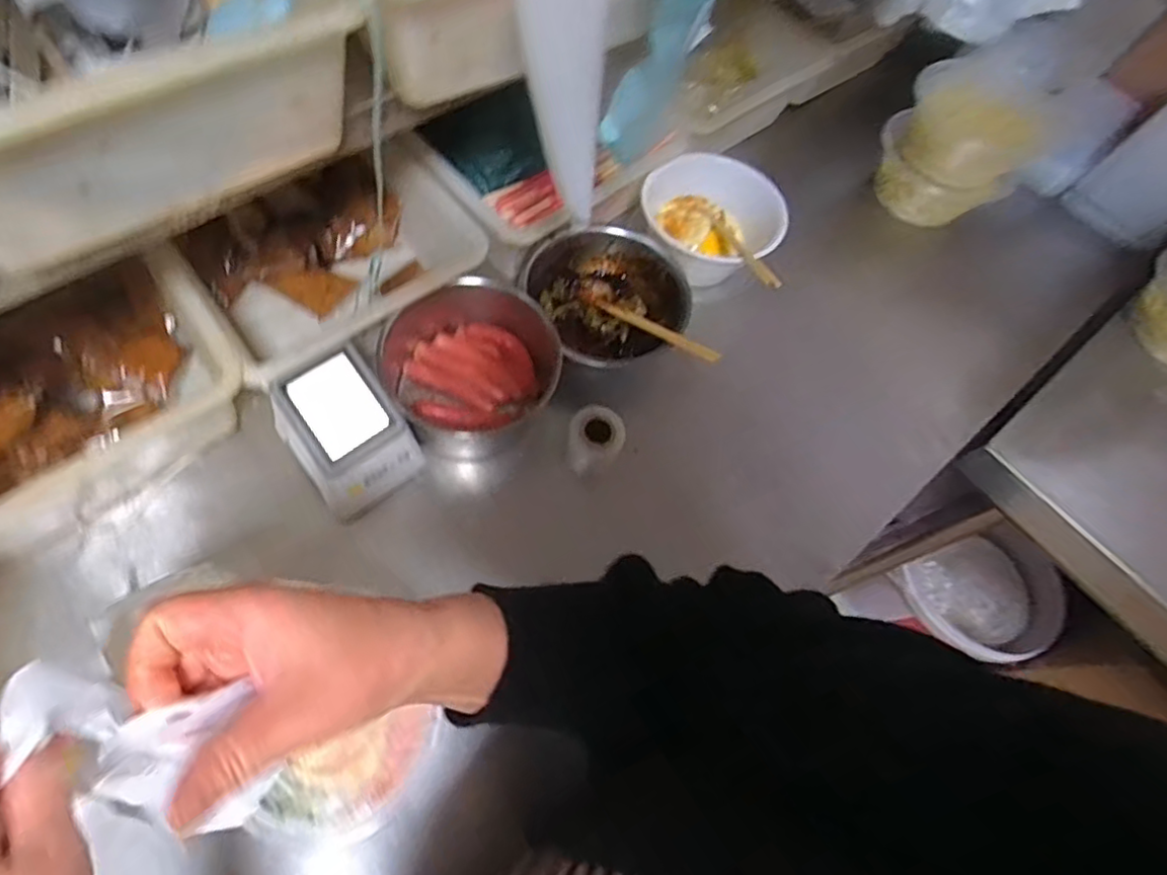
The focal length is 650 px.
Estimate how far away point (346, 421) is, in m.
0.555
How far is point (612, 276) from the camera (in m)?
0.692
